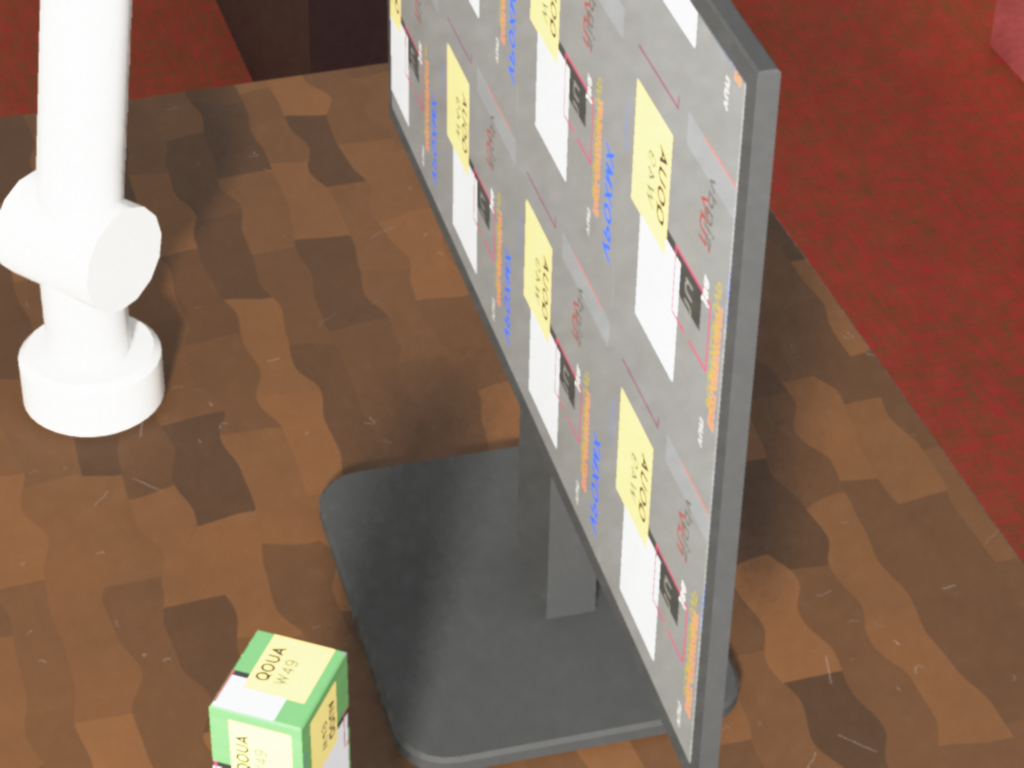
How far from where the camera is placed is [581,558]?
4.110 ft

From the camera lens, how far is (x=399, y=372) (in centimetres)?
144.7

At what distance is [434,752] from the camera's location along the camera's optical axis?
1197 millimetres

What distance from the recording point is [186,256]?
1.535m

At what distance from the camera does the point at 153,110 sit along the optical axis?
1.668 meters

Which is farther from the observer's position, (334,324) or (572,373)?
(334,324)

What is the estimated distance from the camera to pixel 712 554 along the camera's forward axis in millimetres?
944

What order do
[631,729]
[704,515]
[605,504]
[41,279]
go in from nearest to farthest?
[704,515], [605,504], [631,729], [41,279]

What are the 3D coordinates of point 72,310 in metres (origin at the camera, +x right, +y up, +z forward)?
(-0.232, 0.039, 1.360)

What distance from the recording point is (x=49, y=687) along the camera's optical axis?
48.87 inches

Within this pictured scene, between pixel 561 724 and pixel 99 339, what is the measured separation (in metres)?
0.345

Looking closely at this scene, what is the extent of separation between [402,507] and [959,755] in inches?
12.40

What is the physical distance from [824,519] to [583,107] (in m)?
0.398

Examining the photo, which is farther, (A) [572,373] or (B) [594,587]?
(B) [594,587]

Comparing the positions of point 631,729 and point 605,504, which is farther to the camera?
point 631,729

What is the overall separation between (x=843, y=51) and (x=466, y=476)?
85.68 inches

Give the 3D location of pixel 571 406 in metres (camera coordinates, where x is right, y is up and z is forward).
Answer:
(0.026, -0.010, 1.115)

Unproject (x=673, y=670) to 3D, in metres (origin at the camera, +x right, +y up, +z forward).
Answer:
(0.064, -0.113, 1.018)

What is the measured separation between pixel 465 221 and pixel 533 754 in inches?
10.38

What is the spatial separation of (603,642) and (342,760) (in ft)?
0.921

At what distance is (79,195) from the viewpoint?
1323 millimetres

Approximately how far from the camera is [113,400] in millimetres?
1381

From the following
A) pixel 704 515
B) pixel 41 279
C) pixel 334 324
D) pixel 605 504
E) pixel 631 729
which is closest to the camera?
pixel 704 515
